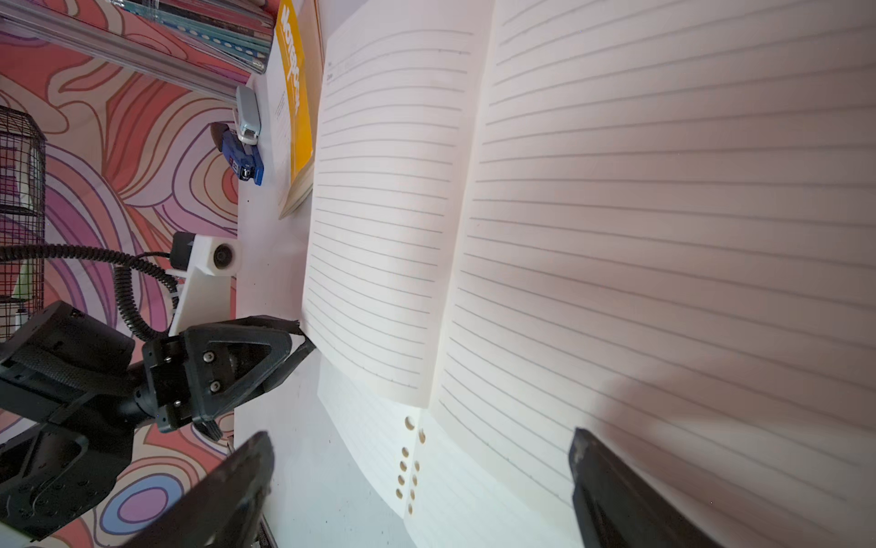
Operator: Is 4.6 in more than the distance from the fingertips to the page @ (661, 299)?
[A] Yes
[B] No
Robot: A
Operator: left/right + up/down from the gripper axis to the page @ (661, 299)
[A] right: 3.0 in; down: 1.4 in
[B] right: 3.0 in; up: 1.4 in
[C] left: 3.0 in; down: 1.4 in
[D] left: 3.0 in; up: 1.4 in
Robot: B
